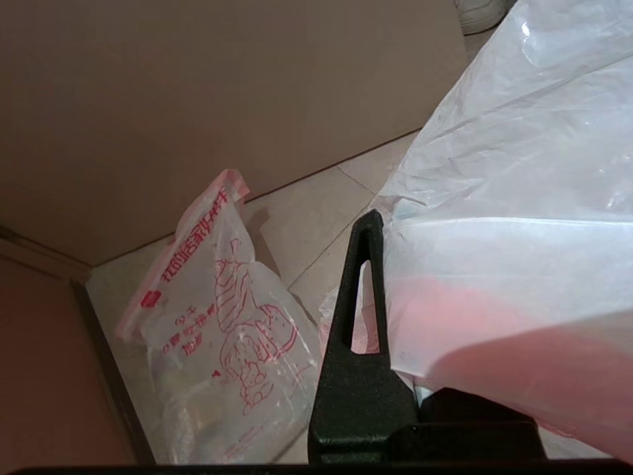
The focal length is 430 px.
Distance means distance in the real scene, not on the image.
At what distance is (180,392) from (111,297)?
1.365 ft

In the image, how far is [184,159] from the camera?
872 millimetres

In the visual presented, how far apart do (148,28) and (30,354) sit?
0.598m

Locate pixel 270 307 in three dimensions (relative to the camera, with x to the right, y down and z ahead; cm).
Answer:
(-7.2, 11.1, 69.0)

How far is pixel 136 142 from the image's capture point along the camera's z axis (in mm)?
818

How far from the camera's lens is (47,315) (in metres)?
0.929

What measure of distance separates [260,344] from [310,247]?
0.220 metres

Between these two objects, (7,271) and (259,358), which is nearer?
(259,358)

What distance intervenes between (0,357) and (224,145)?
522 mm

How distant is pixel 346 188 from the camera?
34.01 inches

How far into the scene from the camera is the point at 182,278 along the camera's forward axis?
2.567ft

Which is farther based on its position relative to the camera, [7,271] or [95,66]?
[7,271]

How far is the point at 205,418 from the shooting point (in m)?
0.732

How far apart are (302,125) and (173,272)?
0.363 metres

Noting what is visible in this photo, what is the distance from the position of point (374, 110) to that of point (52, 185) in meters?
0.642

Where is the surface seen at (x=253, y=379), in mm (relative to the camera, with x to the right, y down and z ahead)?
(-103, 237, 718)

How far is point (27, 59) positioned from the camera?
663mm

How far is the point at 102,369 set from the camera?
36.14 inches

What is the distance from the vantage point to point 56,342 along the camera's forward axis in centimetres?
87.8

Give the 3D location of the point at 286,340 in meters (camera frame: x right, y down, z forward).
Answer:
(-0.046, 0.165, 0.686)

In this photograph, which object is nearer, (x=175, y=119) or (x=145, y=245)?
(x=175, y=119)
